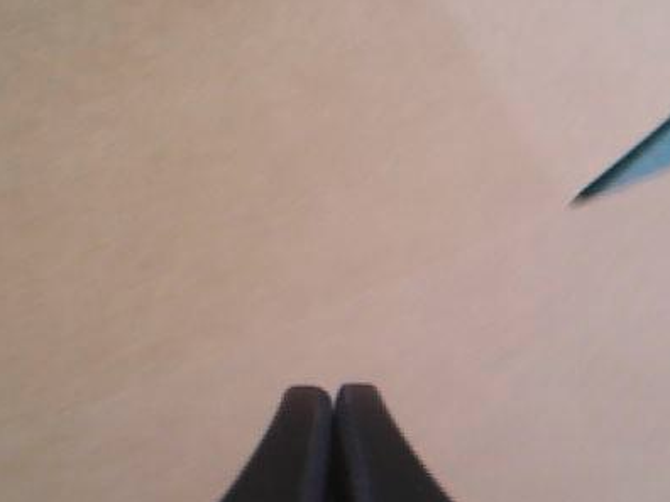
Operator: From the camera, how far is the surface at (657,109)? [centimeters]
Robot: 27.5 centimeters.
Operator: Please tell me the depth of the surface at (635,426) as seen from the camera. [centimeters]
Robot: 22.7 centimeters.
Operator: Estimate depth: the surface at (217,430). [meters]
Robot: 0.224 meters.
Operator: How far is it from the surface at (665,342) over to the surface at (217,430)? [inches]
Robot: 5.0 inches.
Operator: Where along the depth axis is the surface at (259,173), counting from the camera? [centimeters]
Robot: 26.1 centimeters.
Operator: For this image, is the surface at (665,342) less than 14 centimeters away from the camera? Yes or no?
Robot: No.
